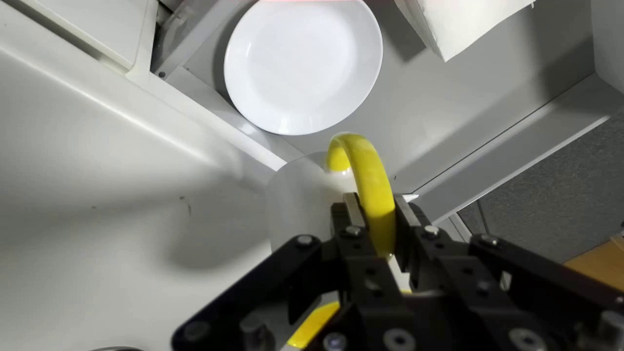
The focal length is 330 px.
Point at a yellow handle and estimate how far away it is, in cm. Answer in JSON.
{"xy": [352, 152], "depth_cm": 16.5}
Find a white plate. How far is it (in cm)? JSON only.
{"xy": [304, 52], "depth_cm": 39.1}
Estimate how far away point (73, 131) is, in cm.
18.1
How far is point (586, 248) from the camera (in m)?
3.579
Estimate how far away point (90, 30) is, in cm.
20.6
